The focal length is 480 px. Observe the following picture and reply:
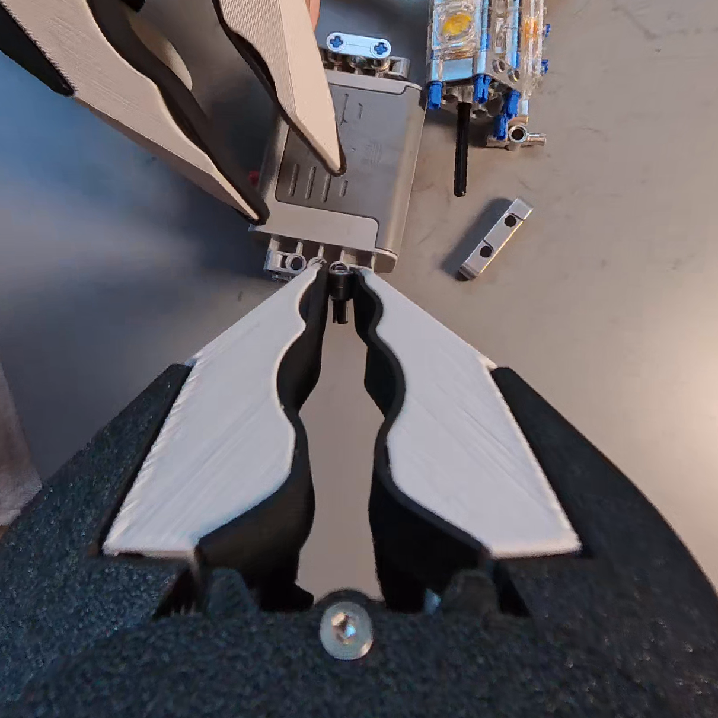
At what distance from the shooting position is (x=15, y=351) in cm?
19.7

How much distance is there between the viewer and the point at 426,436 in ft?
0.270

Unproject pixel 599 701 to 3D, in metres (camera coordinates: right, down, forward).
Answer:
(0.023, 0.033, 0.050)

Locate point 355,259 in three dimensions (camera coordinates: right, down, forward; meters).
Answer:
(-0.002, -0.038, 0.173)

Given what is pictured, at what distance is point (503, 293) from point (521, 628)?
159 millimetres

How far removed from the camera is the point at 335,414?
19.7 centimetres

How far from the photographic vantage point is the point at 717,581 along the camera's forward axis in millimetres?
194

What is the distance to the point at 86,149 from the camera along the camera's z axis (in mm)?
198

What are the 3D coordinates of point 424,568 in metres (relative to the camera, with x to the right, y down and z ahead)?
(0.010, 0.031, 0.075)

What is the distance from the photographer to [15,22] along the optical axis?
0.386ft

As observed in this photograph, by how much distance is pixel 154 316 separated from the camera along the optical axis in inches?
7.77

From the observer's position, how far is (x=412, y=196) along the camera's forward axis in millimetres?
198

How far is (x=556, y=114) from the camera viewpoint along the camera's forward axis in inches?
7.80
